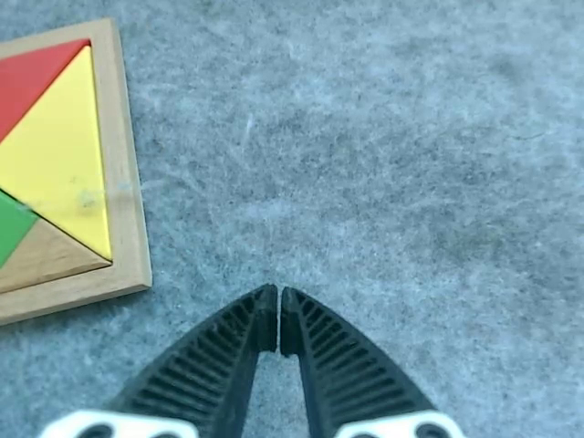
1. Give me the direct distance from the spot at (281,277) to the spot at (496,364). Use m.
0.078 m
2. Can you tell how far the spot at (563,406) is from the camera, in m?
0.132 m
3. Next: the spot at (8,182) or the spot at (307,13), which is closer to the camera?
The spot at (8,182)
4. I'd like to know which is nearer the camera: the spot at (254,62) or the spot at (228,260).
The spot at (228,260)
5. Please tell me the depth of the spot at (496,364) as seen from the camera. Use m.
0.137 m
